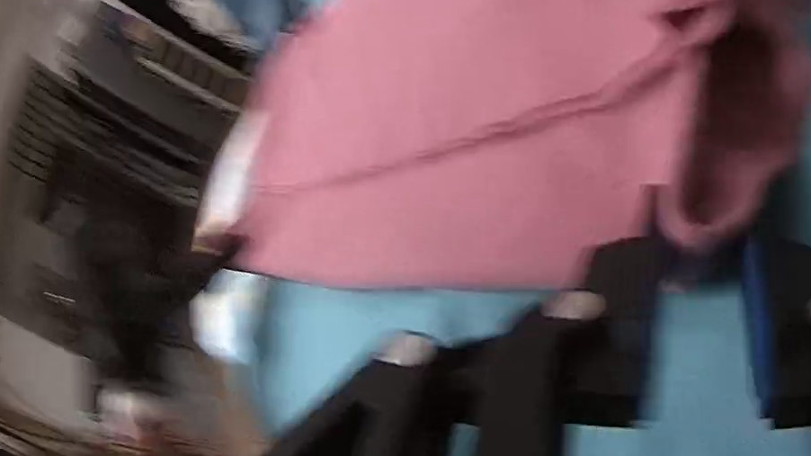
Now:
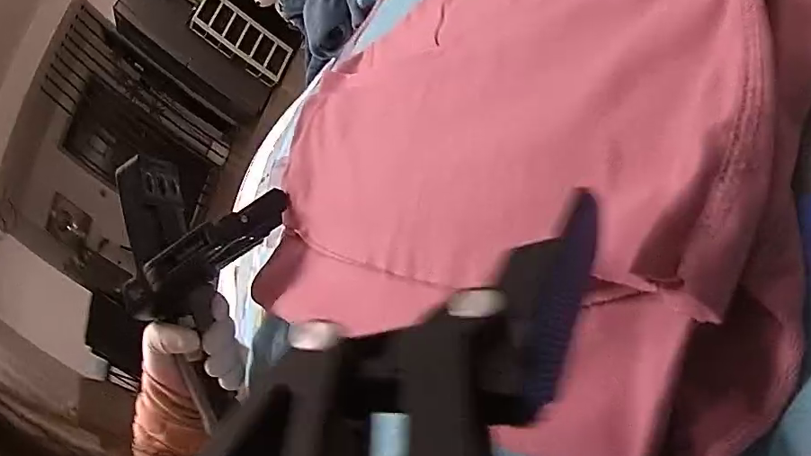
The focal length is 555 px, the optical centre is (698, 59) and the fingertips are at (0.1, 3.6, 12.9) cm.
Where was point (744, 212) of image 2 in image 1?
out of view
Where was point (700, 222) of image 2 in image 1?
out of view
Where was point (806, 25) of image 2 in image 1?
out of view
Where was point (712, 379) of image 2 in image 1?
[727, 123]
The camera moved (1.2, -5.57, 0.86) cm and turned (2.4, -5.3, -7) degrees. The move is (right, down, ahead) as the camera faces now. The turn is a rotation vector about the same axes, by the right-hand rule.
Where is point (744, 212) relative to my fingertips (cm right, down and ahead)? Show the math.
Match in image 1: out of view, so can't triangulate
Estimated depth ~ 13.0 cm
Right of the camera = (x - centre x) * depth / focal length = (744 - 698) * 13.0 / 555 = 1.1 cm
Down from the camera = (y - centre y) * depth / focal length = (212 - 59) * 13.0 / 555 = 3.6 cm
From the fingertips = (right, down, depth) - fingertips = (1.1, 3.6, 13.0) - (0.1, 3.6, 12.9) = (1.0, 0.0, 0.1) cm
Would closing now pinch that exact spot? yes
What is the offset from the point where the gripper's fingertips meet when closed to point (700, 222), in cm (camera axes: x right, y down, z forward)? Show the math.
Match in image 1: out of view, so can't triangulate
Estimated depth ~ 13.1 cm
Right of the camera ~ 0.1 cm
Down from the camera ~ 4.0 cm
From the fingertips = (right, down, depth) - fingertips = (0.1, 4.0, 13.1) - (0.1, 3.6, 12.9) = (0.0, 0.4, 0.2) cm
Would closing now pinch that exact spot? yes
